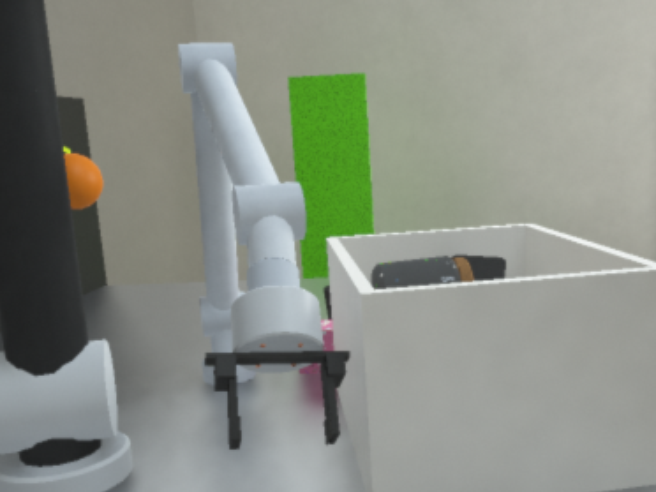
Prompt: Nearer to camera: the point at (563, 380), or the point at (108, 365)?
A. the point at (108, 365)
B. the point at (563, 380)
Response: B

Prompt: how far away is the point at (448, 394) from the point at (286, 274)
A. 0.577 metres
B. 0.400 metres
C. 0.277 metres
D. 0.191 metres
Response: D

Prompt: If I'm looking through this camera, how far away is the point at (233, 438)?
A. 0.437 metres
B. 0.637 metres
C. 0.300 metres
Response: B

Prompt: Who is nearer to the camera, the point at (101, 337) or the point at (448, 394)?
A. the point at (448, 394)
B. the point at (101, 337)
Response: A

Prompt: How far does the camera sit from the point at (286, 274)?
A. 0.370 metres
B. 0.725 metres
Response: B

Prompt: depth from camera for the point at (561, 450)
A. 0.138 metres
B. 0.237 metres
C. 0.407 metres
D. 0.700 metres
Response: D

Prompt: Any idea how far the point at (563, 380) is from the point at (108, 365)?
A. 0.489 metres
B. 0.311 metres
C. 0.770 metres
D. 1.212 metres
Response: A

